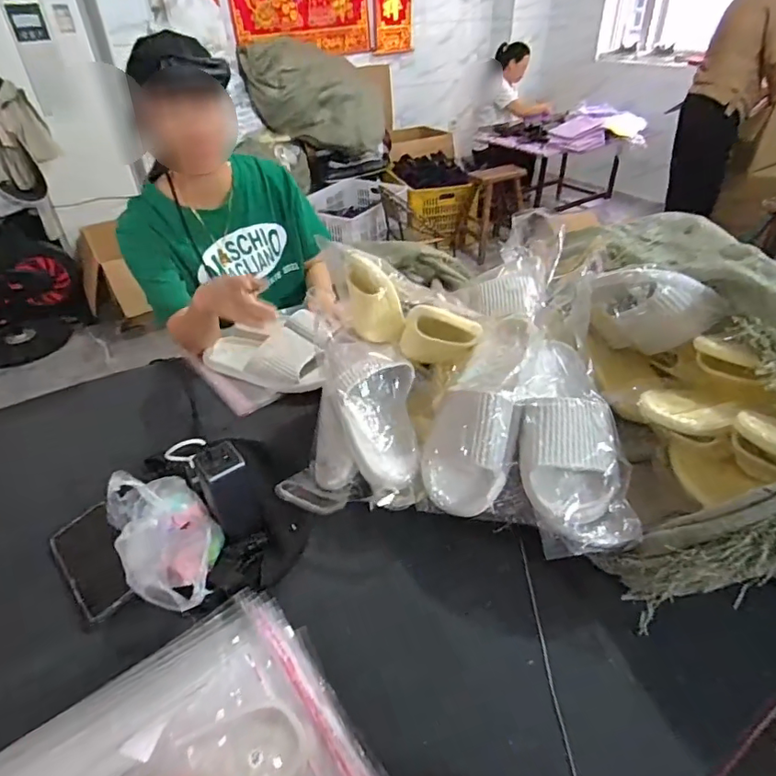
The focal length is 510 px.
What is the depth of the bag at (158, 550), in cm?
58.9
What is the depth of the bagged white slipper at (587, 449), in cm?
57.7
